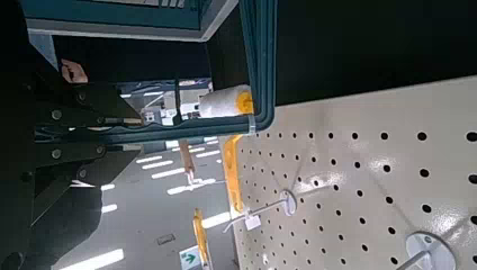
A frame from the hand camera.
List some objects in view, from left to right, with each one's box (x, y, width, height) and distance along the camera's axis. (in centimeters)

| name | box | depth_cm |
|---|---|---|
| ceiling light | [152, 168, 32, 11] | 390.2 |
| yellow plastic handle | [194, 208, 15, 55] | 44.6 |
| white paint roller | [199, 84, 54, 34] | 27.1 |
| metal pegboard hook | [223, 189, 74, 44] | 33.9 |
| white perforated pegboard | [234, 78, 243, 192] | 22.9 |

